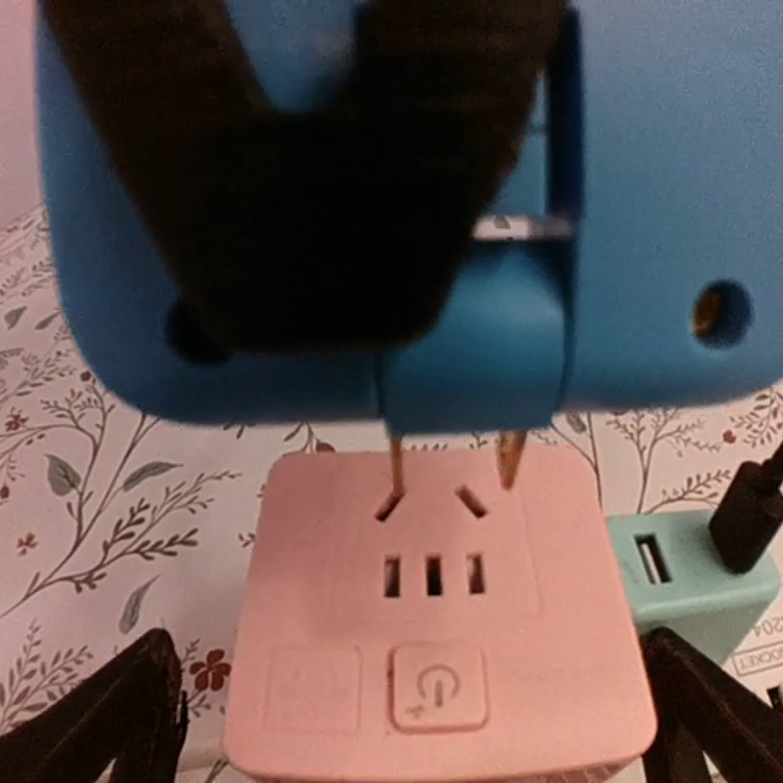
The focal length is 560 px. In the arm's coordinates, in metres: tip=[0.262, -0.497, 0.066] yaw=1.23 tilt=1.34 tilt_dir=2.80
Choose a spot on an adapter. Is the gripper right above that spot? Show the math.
Adapter: at (439, 635)
Where the gripper would land: (409, 670)
Offset right in the image ~ 0.005 m
Offset up in the image ~ -0.006 m, ignoring height (the point only appears above the landing spot because of the viewpoint)
Image right, in the arm's axes = (cos(yaw), sin(yaw)) = (cos(1.23), sin(1.23)) = (0.334, 0.942)
Image up, in the arm's axes = (-sin(yaw), cos(yaw)) = (-0.942, 0.334)
Move = offset right * image right + offset up * image up = 0.005 * (0.334, 0.942) + (-0.006) * (-0.942, 0.334) = (0.007, 0.003) m
Target = tip + move = (0.262, -0.497) + (0.007, 0.003) = (0.269, -0.494) m
Distance to move = sqrt(0.007**2 + 0.003**2) = 0.008 m
Lined up (within 0.02 m)? 0.008 < 0.02, so yes
